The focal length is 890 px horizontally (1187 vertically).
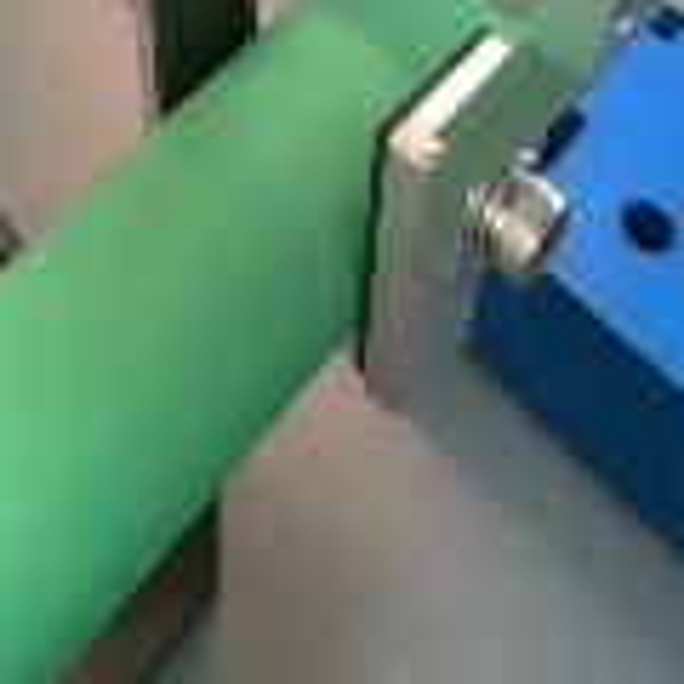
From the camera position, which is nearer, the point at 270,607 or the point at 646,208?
the point at 270,607

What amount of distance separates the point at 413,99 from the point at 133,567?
61 mm

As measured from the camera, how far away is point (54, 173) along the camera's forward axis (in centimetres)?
36.0

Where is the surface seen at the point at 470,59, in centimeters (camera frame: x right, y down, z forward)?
(1.7, -2.8, 12.1)

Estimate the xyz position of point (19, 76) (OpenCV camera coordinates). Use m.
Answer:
(-0.141, -0.087, 0.383)

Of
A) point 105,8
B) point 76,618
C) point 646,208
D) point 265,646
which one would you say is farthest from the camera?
point 105,8

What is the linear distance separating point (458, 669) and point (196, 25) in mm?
186

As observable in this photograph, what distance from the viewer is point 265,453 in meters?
0.310

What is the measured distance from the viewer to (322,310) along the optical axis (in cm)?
13.7

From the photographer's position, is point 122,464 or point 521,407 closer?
point 122,464

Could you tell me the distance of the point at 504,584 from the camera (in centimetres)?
29.9

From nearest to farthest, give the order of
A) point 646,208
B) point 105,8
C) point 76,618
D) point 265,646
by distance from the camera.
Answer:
point 76,618
point 265,646
point 646,208
point 105,8

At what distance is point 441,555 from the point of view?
301 millimetres

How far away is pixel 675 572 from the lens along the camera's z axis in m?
0.308

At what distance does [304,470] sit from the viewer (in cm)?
31.0

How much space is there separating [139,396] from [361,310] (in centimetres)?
4.2

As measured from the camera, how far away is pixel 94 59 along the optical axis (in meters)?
0.393

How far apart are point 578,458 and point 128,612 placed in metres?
0.163

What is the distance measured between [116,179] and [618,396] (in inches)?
8.24

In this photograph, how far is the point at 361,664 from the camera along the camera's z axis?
279mm

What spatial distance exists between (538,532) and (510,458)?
23 mm

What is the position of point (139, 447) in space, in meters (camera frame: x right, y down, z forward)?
(-0.027, 0.011, 0.117)
